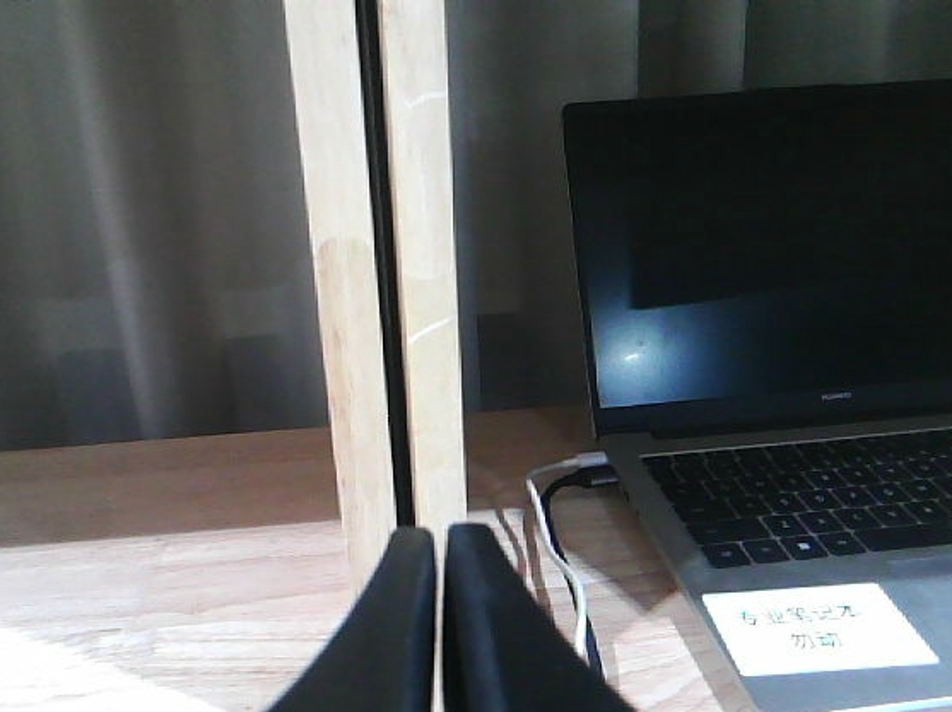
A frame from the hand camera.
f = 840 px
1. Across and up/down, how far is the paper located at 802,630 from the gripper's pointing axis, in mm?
150 millimetres to the right and 152 millimetres down.
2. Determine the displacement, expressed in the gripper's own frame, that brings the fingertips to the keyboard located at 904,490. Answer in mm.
243 millimetres to the right, 144 millimetres down and 276 millimetres forward.
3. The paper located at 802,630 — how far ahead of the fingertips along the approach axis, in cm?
17.7 centimetres.
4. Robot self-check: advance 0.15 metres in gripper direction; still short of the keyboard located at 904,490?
Yes.
